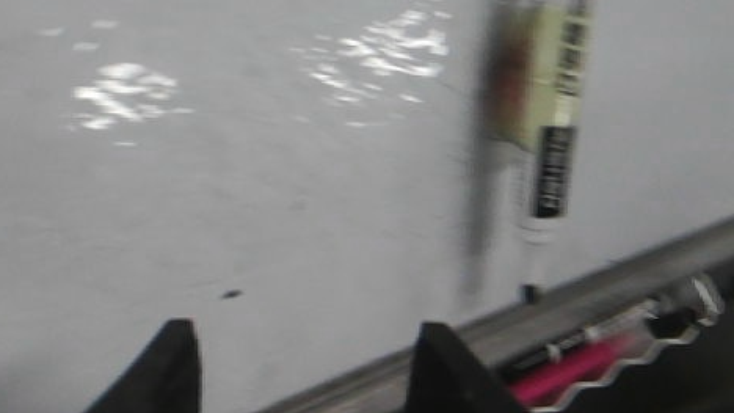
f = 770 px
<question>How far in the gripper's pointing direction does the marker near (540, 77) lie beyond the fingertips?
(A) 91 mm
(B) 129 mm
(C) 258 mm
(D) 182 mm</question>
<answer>(B)</answer>
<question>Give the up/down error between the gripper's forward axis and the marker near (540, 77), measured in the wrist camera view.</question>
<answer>up: 12 mm</answer>
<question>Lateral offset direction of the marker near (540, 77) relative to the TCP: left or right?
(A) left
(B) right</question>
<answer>(B)</answer>
